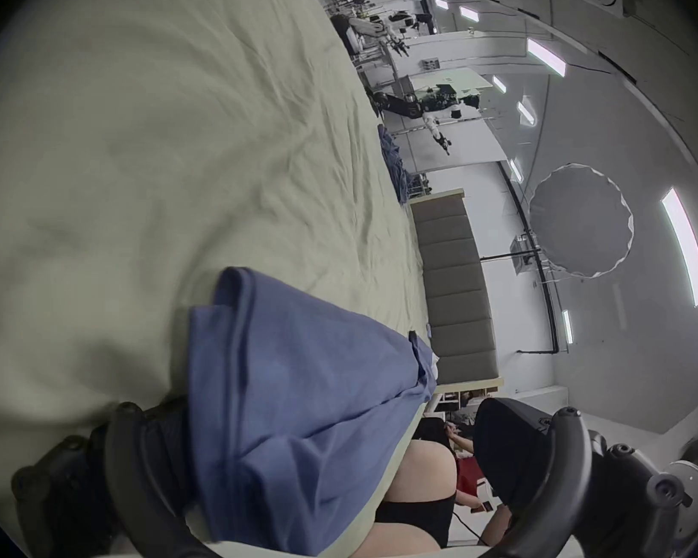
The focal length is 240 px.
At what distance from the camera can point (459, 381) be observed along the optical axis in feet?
3.690

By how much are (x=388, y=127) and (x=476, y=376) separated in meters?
3.796

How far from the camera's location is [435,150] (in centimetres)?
288.7

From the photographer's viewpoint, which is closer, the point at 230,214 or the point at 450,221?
the point at 230,214

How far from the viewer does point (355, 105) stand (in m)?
0.465

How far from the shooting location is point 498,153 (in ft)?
8.144

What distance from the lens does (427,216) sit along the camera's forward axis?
1.429 meters

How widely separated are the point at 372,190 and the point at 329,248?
26.2cm

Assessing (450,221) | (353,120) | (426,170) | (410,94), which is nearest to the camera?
(353,120)

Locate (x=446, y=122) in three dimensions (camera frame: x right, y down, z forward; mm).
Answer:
(1470, -2398, 3023)

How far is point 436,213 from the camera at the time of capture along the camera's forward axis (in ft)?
4.626

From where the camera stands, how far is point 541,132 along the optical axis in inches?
209.50

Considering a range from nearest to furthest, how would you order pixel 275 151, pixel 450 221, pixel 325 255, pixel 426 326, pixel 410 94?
pixel 275 151 → pixel 325 255 → pixel 426 326 → pixel 450 221 → pixel 410 94

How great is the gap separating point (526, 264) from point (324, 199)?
8.143m

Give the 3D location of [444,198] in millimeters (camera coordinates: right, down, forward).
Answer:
(608, -517, 1423)

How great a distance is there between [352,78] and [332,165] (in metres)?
0.529

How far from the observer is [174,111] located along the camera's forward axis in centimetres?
6.8

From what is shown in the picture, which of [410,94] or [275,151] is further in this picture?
[410,94]

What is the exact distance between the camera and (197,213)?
0.271 ft

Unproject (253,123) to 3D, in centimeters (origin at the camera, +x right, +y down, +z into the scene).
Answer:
(-5.8, -9.4, 11.9)

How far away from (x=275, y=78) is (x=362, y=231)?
0.661ft

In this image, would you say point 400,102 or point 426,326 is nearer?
point 426,326

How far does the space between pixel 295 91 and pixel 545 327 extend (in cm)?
787.7
